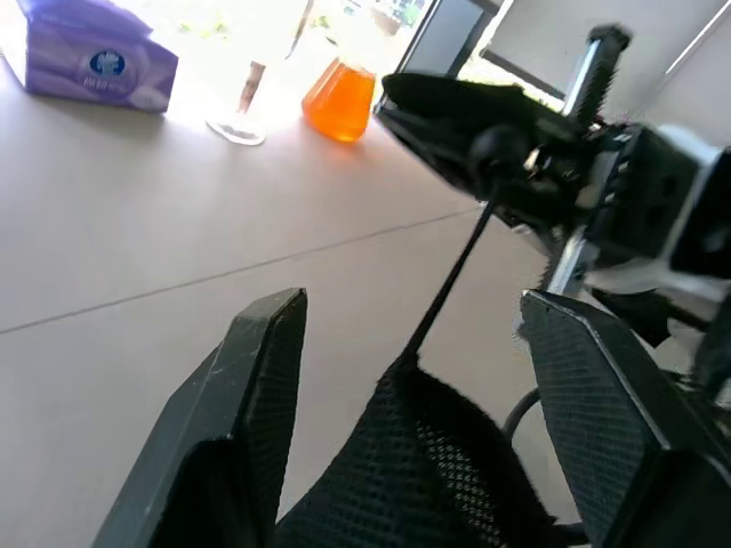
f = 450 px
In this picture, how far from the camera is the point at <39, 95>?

About 376 millimeters.

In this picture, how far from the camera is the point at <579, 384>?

About 76 millimeters.

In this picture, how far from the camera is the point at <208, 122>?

About 484 millimeters.

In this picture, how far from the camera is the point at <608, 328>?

About 75 millimeters.

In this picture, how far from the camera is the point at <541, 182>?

About 151 millimeters.

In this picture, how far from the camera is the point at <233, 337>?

About 75 millimeters.

